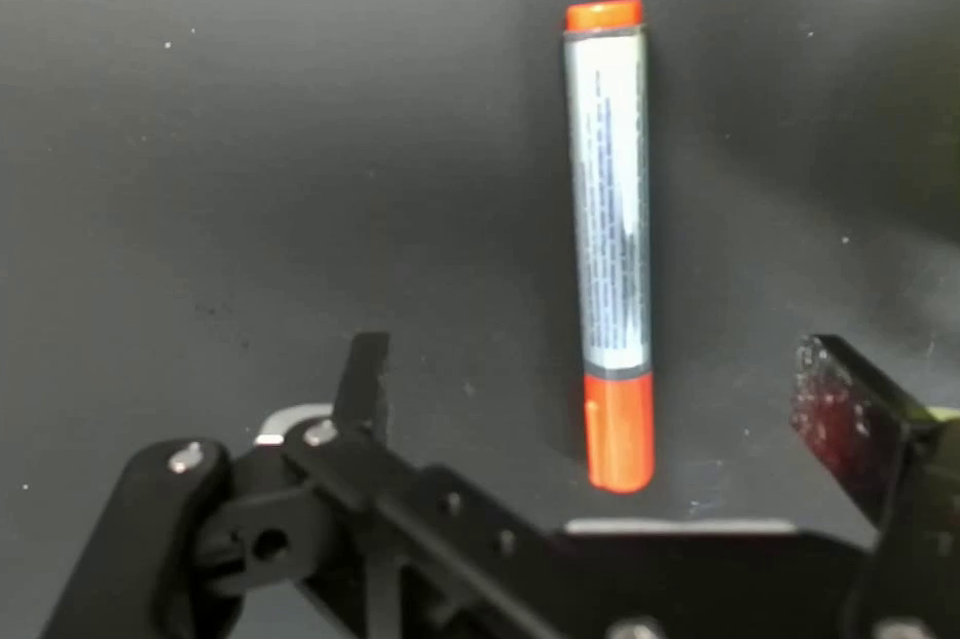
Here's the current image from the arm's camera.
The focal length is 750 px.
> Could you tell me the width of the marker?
1.7 cm
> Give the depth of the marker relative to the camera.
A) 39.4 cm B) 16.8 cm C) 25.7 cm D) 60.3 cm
B
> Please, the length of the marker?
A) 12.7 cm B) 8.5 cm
A
